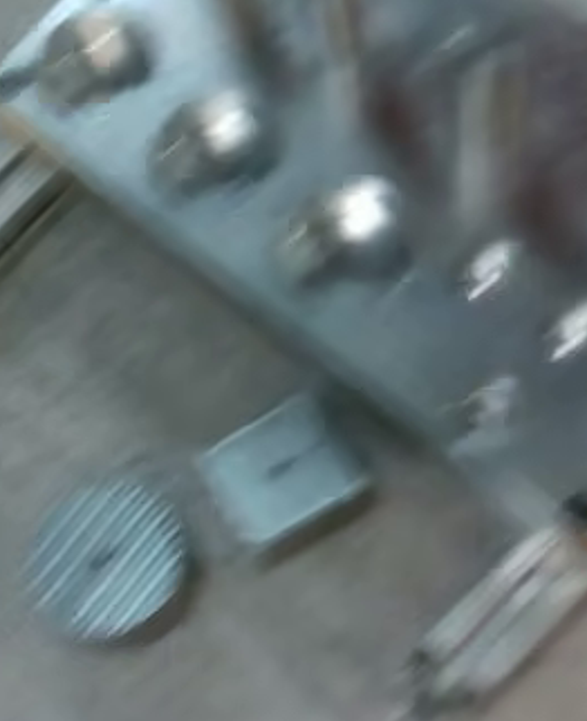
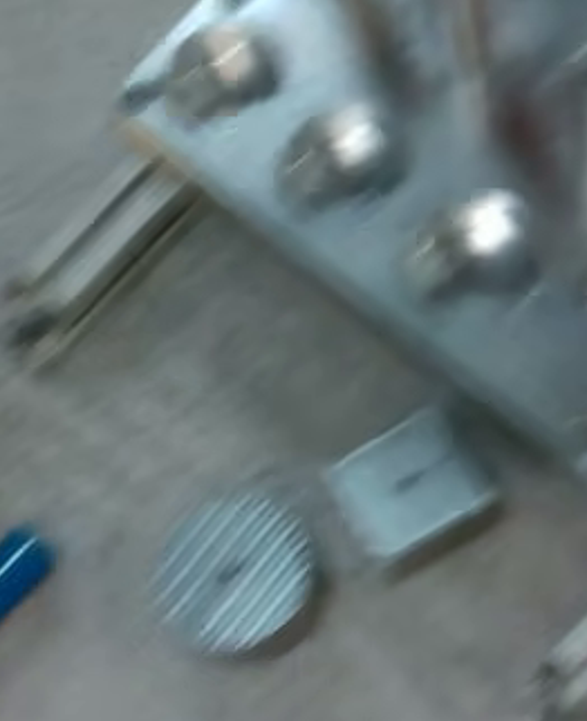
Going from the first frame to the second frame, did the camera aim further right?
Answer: No
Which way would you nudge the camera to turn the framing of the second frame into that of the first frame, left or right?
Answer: Right
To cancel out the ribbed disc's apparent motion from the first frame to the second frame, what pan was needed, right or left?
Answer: Right
